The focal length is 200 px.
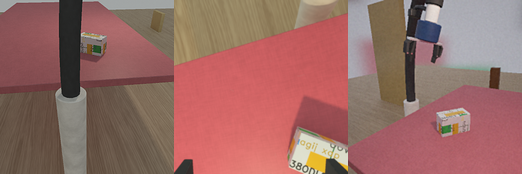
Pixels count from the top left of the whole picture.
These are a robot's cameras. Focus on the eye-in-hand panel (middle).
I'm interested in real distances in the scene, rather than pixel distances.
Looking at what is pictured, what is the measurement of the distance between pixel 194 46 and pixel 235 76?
748 millimetres

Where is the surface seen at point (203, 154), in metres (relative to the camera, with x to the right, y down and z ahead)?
(-0.126, 0.150, 0.434)

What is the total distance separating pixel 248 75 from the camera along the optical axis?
435mm

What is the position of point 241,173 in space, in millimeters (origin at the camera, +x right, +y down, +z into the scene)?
(-42, 183, 425)

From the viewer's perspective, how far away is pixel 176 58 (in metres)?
1.092

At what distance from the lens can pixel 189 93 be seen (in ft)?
1.456

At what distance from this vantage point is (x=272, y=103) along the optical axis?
427 millimetres

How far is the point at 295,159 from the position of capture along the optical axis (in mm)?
344

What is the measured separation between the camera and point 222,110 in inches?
17.15

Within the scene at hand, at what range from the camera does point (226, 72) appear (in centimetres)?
43.9

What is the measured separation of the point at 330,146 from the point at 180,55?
3.197 ft

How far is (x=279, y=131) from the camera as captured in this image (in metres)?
0.423

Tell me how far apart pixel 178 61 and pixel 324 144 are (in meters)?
0.967

